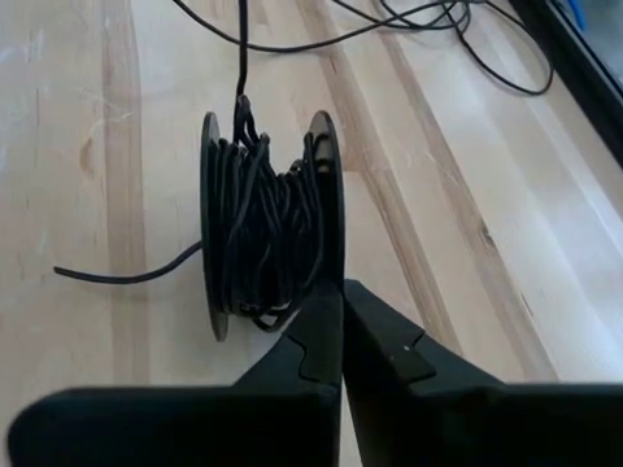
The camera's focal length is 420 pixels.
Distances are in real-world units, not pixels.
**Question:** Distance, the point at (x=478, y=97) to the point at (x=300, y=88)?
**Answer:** 125 mm

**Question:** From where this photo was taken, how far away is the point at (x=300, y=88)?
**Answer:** 218 mm

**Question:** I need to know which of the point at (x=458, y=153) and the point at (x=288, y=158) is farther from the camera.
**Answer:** the point at (x=458, y=153)

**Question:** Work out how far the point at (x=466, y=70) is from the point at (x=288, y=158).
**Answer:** 162 mm

